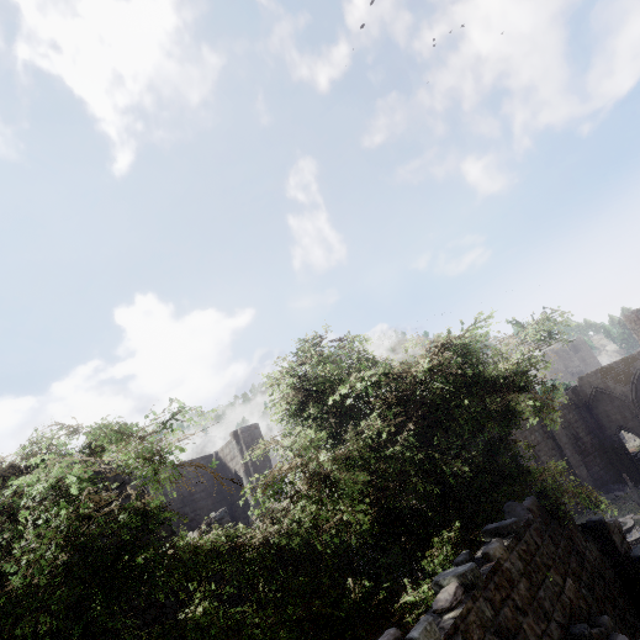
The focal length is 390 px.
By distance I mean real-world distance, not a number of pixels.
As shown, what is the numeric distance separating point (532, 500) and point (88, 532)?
31.3 feet

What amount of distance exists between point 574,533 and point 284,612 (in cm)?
770

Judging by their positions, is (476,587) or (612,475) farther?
(612,475)

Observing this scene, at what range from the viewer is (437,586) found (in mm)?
7118

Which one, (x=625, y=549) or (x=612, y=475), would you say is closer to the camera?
(x=625, y=549)

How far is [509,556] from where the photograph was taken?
7.99m

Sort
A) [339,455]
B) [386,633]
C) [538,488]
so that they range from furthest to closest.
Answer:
[538,488], [339,455], [386,633]

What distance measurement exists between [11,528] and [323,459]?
5457 mm

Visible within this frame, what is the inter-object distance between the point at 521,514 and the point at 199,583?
12711 mm

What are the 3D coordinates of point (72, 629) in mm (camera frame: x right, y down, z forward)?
(-3978, 4978, 6920)

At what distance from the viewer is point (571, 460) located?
113 ft

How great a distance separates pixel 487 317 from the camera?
10.4 m

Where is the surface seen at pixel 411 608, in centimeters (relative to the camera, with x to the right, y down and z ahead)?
(202, 623, 886)

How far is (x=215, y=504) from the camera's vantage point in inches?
1045

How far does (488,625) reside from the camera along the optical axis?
21.3 ft

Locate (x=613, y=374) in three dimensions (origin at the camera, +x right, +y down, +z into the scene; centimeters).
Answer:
(2811, 510, 3663)

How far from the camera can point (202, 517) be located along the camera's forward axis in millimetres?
25852

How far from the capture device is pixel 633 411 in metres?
35.7

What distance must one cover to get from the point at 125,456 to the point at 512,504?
8.82 metres

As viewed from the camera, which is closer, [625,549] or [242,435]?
[625,549]

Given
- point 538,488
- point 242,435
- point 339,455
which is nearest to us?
point 339,455

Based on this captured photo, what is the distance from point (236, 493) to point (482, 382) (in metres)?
20.5

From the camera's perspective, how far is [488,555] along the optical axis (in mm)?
7666
